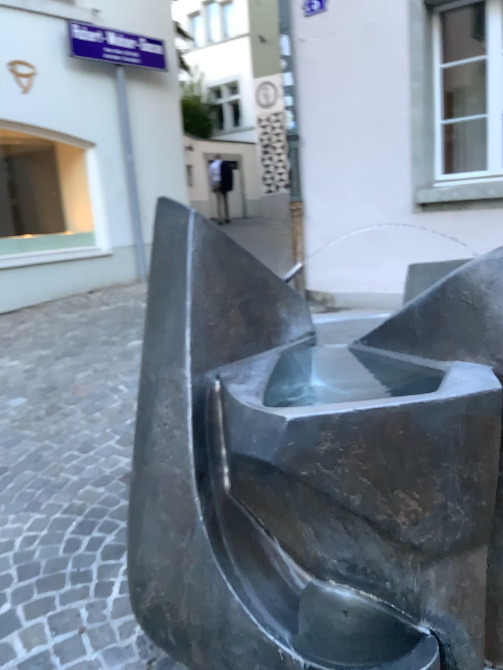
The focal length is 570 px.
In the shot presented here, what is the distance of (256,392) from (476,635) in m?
0.70

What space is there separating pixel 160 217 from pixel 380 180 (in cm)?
350

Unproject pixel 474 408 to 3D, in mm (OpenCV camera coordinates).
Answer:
(411, 148, 1047)

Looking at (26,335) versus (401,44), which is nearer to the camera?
(401,44)

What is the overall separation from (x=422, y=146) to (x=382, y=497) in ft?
12.5

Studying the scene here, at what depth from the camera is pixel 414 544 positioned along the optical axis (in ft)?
3.62

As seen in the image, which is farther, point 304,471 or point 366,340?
point 366,340

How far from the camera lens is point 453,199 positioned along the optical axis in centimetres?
418

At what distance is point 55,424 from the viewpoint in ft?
9.91

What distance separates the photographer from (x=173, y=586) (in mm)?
1285

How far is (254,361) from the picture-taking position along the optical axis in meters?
1.41

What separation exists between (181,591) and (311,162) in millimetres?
4144

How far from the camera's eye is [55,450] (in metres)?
2.76

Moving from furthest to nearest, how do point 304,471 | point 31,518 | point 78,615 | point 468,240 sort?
point 468,240, point 31,518, point 78,615, point 304,471

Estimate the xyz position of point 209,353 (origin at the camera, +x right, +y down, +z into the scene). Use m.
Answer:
(-0.10, 0.06, 1.36)

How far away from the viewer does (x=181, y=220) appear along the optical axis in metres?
1.36

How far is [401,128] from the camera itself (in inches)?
173

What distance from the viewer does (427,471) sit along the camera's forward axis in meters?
1.06

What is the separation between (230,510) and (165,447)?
23 centimetres

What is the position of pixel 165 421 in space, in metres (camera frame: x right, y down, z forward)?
(-0.19, 0.21, 1.30)

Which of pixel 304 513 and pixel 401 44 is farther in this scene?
pixel 401 44

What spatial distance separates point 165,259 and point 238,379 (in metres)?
0.33

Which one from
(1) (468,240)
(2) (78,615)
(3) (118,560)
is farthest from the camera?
(1) (468,240)
